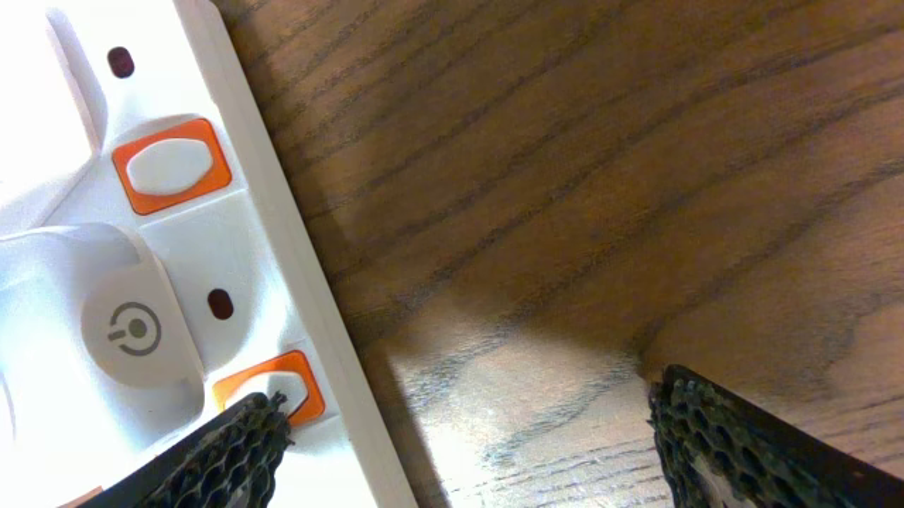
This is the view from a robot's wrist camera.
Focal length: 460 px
how big is the orange switch at x=171, y=164 lengthwise
Roughly is fine. Tell me briefly. Answer: Estimated 22 mm.
Where along the depth axis is the orange switch at x=171, y=164, counting from the camera? Roughly is fine. Tell me briefly. Answer: Somewhere near 98 mm.
30 mm wide hole, the orange switch at x=171, y=164 pass or not Answer: Yes
